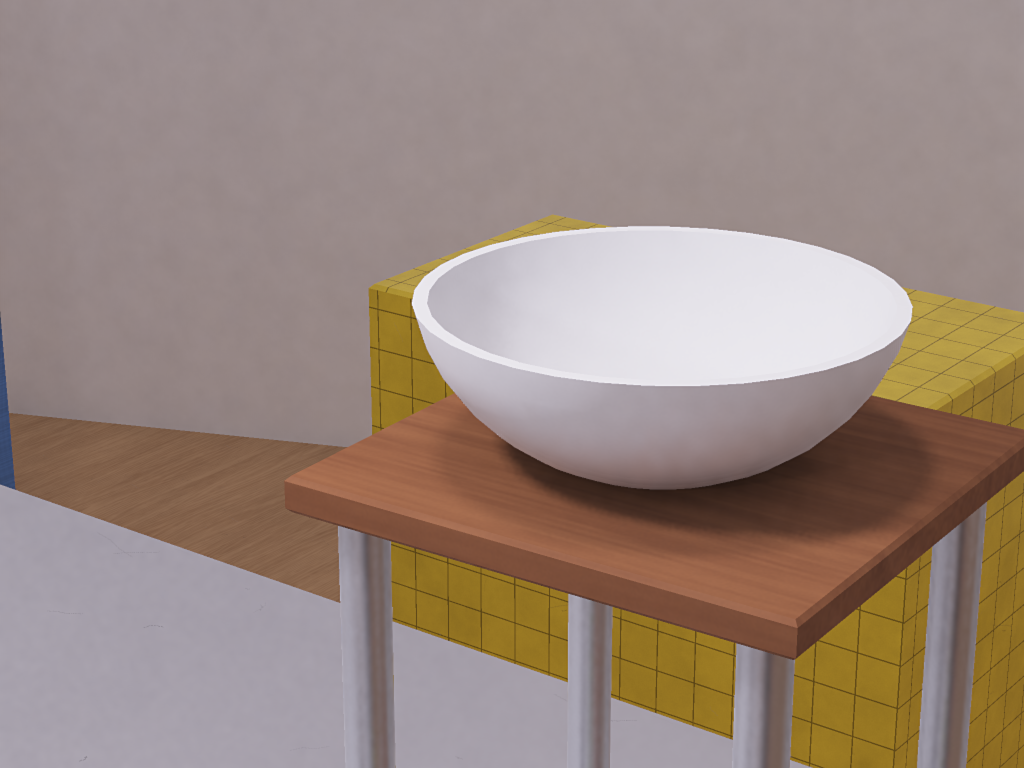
[INFO] d_depth(pixel (883, 76), the bowl at (661, 333)) (meters): 2.643
[INFO] depth to pixel (454, 516) (meters): 0.438
[INFO] pixel (893, 325) depth estimate (meters): 0.443
[INFO] measured depth of pixel (518, 291) (meters): 0.493
[INFO] pixel (634, 370) / the bowl at (661, 333) distance (meters): 0.011
[INFO] pixel (634, 370) depth value (meters): 0.496
[INFO] pixel (599, 256) camera distance (meters): 0.502
